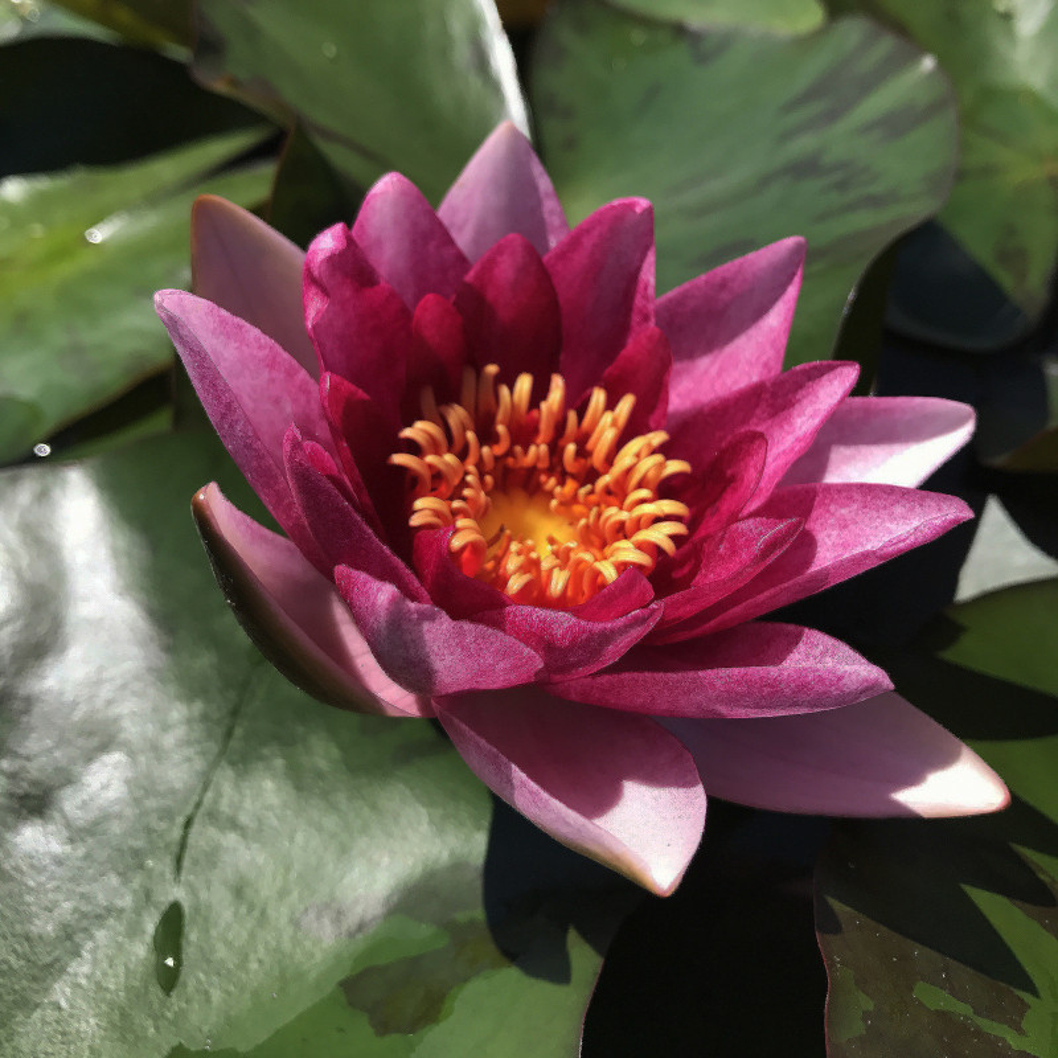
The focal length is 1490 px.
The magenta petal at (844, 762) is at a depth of 176 millimetres.
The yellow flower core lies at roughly 210 millimetres from the camera.
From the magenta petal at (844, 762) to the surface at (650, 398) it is 52 millimetres.
